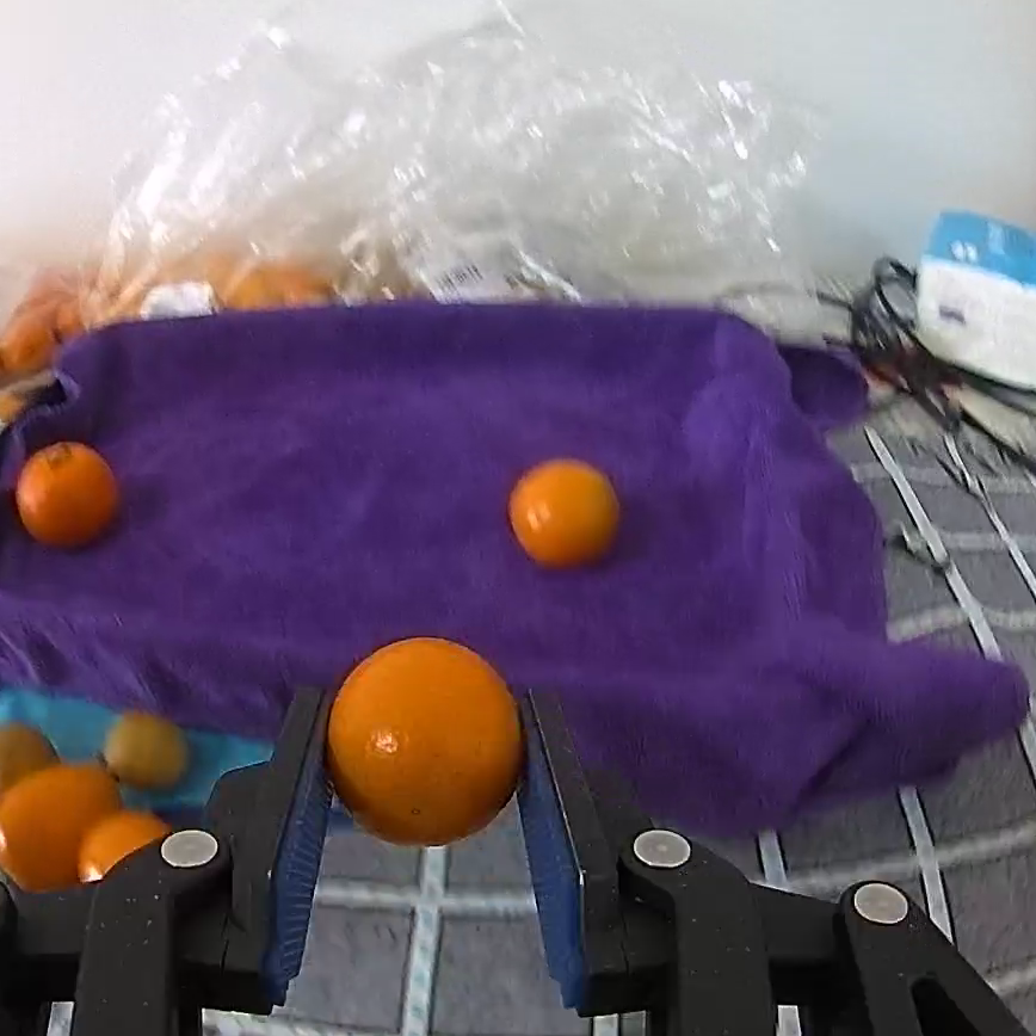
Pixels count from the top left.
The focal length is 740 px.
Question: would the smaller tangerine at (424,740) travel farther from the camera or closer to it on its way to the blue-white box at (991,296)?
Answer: farther

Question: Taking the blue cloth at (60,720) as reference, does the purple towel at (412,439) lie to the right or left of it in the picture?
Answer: right

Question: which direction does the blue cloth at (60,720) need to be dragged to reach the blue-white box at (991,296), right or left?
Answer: right

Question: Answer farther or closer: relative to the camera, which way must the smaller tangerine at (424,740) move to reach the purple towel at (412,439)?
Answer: farther

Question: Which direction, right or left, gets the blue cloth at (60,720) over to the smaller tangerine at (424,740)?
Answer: right

